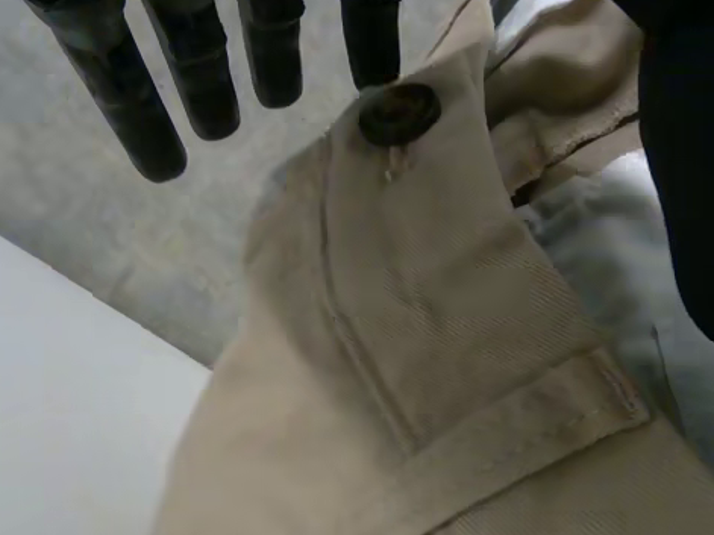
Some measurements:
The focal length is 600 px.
What's the distance to pixel <132, 485> from the camera position, in mm? No need to be exact. Answer in JSON. -> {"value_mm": 343}
How far into the scene is pixel <9, 114>, counting from the camera, in mm? No need to be exact. Answer in JSON. -> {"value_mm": 442}
What's the z-distance of pixel <73, 146> from the camera, in mm? No need to be exact. Answer in JSON. -> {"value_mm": 454}
Estimate depth: pixel <184, 270>. In mm, please. No need to be exact. Answer in JSON. -> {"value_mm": 486}
